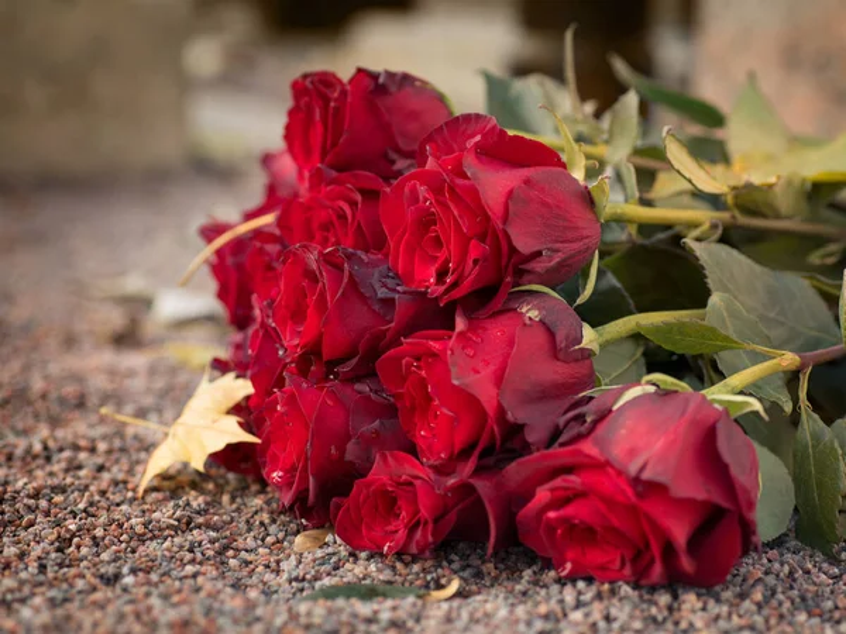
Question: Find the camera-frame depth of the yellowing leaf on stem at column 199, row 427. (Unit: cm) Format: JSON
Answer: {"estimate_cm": 50.0}

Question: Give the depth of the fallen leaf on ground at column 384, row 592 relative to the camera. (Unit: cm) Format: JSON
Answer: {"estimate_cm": 42.4}

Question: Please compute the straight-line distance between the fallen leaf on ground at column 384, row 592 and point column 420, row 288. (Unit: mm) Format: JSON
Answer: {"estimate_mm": 83}

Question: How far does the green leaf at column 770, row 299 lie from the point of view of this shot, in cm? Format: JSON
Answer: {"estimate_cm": 49.0}

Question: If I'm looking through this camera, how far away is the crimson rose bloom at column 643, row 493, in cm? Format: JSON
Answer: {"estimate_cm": 39.0}

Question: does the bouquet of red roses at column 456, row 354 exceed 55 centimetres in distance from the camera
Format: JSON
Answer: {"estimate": false}

